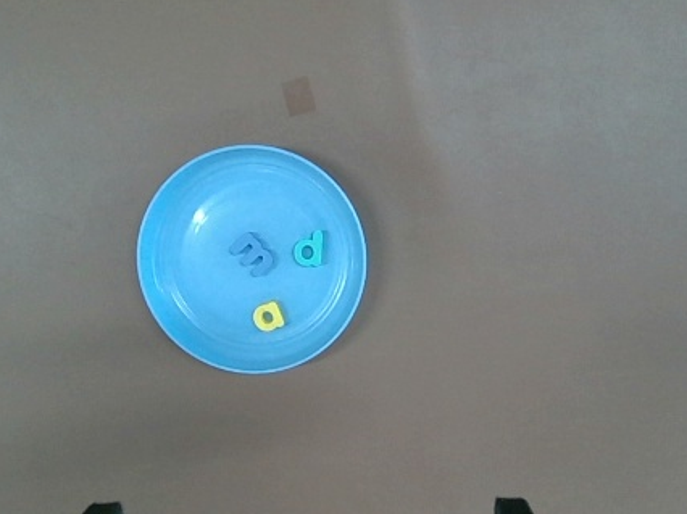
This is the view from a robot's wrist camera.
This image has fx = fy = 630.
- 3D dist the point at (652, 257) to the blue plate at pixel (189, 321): 16.4 in
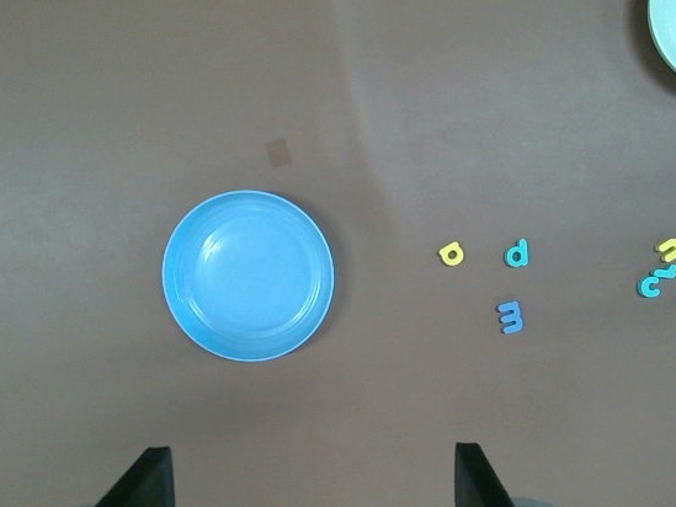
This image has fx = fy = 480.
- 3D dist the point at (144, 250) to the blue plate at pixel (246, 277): 5.1 in
